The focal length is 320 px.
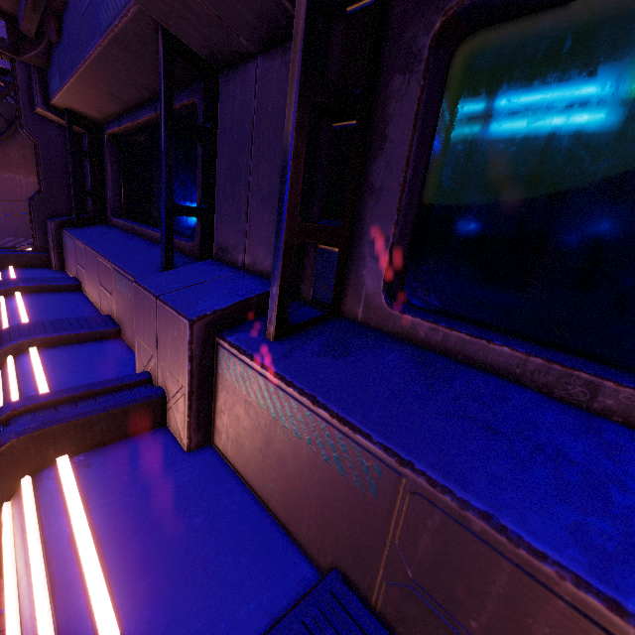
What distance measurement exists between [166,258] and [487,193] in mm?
2126

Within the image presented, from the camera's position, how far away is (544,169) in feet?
3.78

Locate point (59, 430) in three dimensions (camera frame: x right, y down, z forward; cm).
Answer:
(-123, 53, 151)

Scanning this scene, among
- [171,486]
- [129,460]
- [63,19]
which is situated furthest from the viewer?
[63,19]

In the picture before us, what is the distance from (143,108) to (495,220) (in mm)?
3781

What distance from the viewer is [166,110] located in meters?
2.10

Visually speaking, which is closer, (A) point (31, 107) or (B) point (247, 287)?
(B) point (247, 287)

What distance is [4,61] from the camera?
9953 millimetres

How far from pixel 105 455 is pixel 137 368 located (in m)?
0.72

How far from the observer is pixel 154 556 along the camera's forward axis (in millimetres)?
1187

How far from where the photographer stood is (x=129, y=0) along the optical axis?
192 cm

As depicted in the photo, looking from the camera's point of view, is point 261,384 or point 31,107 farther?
point 31,107

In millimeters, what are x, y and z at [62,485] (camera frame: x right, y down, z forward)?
(-1145, 754, 1423)

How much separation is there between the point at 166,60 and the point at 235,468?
250 cm

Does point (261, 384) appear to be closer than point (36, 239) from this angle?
Yes

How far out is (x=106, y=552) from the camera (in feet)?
3.87

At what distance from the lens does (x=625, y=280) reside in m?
1.03

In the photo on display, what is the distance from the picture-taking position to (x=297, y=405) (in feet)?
3.91

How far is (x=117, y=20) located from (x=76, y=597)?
312 centimetres

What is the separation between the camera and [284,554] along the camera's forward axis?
4.12 feet

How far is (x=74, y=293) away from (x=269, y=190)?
11.8 ft

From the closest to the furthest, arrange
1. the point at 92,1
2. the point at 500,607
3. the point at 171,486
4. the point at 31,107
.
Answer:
the point at 500,607, the point at 171,486, the point at 92,1, the point at 31,107

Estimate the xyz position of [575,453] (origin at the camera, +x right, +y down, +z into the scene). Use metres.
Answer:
(0.71, 0.37, 0.87)
